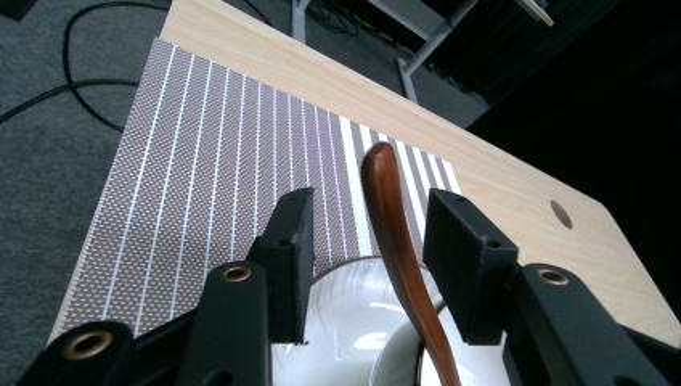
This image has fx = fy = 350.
What distance is point (40, 97) from the camera at (centimeters)? Number only.
85.4
Please tell me the depth of the handle located at (394, 217) as seen from the camera. (in centimeters) Number only.
9.3
Is point (481, 45) farther from the camera than point (538, 147)?
yes
Where along the depth axis is point (100, 135), counting from the camera (centimeters)? Number only.
89.0
From the camera, how far is point (619, 230) (centimeters)? Number only.
64.5
How far from the camera would you say point (474, 47) is (centimeters)? Number only.
242.4
